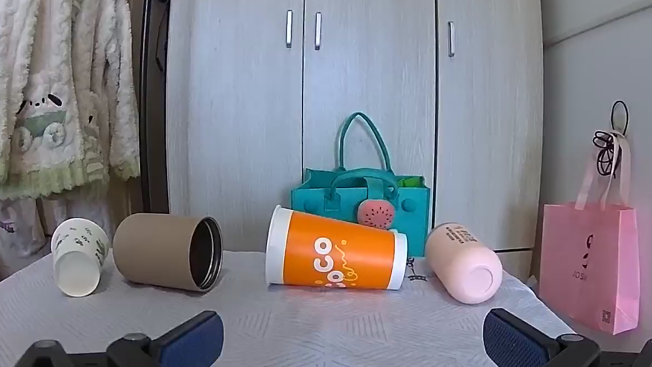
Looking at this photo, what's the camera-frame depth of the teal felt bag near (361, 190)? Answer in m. 0.852 m
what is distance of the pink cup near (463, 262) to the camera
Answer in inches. 14.9 in
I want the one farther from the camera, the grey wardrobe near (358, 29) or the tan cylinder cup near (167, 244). the grey wardrobe
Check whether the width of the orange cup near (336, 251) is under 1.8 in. no
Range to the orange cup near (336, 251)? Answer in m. 0.392 m
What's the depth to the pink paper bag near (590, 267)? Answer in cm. 79.9 cm
